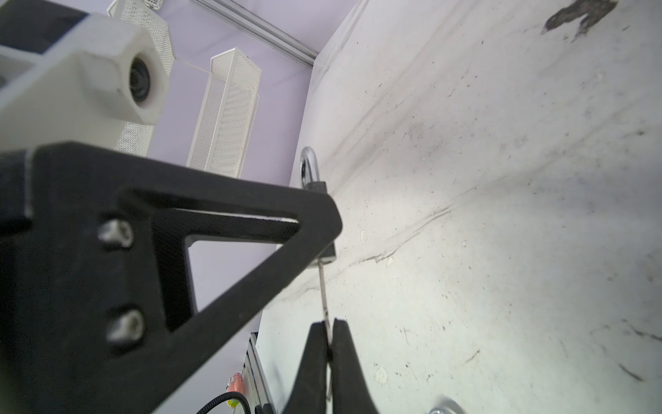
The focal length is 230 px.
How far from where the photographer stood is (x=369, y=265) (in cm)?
25.4

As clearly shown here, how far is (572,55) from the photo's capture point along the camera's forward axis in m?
0.136

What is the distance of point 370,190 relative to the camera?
0.283 m

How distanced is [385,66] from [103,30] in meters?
0.299

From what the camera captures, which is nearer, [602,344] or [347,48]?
[602,344]

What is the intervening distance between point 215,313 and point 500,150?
18.9 centimetres

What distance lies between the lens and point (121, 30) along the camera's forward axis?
0.093m

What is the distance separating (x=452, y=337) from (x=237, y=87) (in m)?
0.478

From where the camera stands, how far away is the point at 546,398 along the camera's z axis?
116mm

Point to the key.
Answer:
(322, 287)

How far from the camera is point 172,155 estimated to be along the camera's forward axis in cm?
51.6

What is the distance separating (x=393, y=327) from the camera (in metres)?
0.208

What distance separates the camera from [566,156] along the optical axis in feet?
0.423

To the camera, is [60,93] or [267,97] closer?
[60,93]

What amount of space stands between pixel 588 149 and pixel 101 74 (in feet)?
0.742

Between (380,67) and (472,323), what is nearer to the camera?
(472,323)

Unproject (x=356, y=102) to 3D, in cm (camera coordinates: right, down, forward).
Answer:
(4.6, -14.4, 36.5)

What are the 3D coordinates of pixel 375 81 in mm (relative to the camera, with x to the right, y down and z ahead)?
(68, -158, 329)
